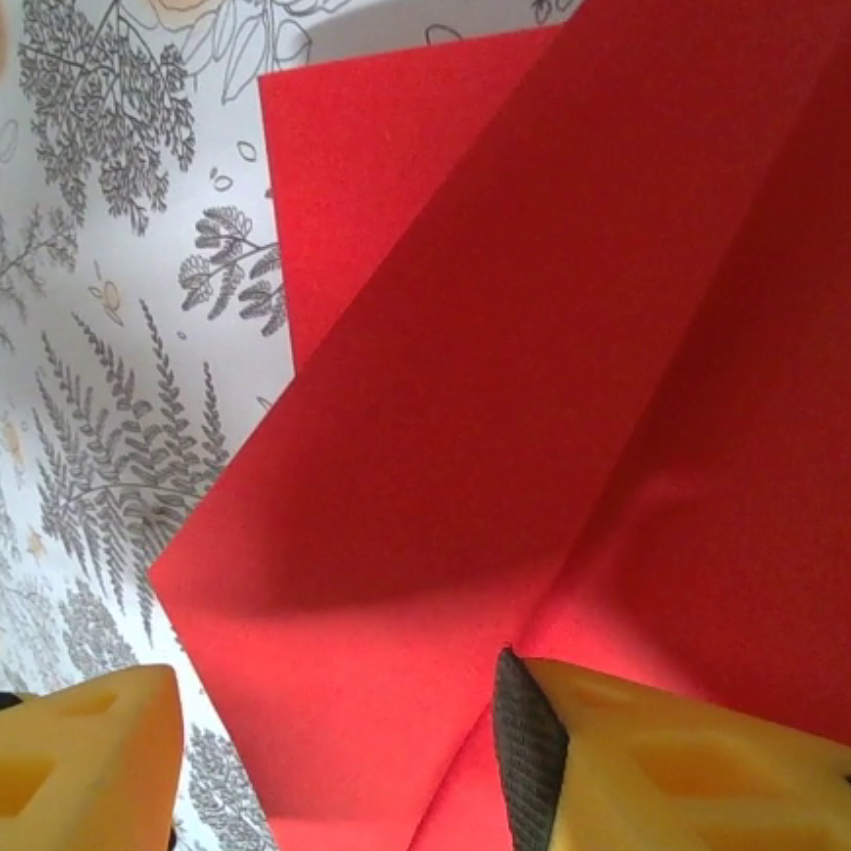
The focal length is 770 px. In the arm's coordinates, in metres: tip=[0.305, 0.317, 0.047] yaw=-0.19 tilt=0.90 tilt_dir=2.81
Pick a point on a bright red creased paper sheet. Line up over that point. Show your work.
Bright red creased paper sheet: at (392, 527)
Going straight down, the gripper lands at: (423, 649)
Error right in the image ≈ -0.003 m
Error up in the image ≈ 0.019 m
Image right, in the arm's axes = (cos(yaw), sin(yaw)) = (cos(-0.19), sin(-0.19)) = (0.982, -0.189)
Image up, in the arm's axes = (-sin(yaw), cos(yaw)) = (0.189, 0.982)
Move = error right × image right + error up × image up = -0.003 × (0.982, -0.189) + 0.019 × (0.189, 0.982) = (0.001, 0.019) m
Goal = tip + move = (0.305, 0.317) + (0.001, 0.019) = (0.306, 0.336) m
Distance to move = √(0.001² + 0.019²) = 0.019 m
Already lined up (within 0.02 m)? 0.019 < 0.02, so yes
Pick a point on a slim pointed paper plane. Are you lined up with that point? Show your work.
Slim pointed paper plane: at (488, 341)
Going straight down, the gripper lands at: (423, 649)
Error right in the image ≈ 0.006 m
Error up in the image ≈ 0.043 m
Image right, in the arm's axes = (cos(yaw), sin(yaw)) = (cos(-0.19), sin(-0.19)) = (0.982, -0.189)
Image up, in the arm's axes = (-sin(yaw), cos(yaw)) = (0.189, 0.982)
Move = error right × image right + error up × image up = 0.006 × (0.982, -0.189) + 0.043 × (0.189, 0.982) = (0.014, 0.041) m
Goal = tip + move = (0.305, 0.317) + (0.014, 0.041) = (0.319, 0.358) m
Distance to move = √(0.014² + 0.041²) = 0.043 m
Lined up (within 0.02 m)? 0.043 ≥ 0.02, so no
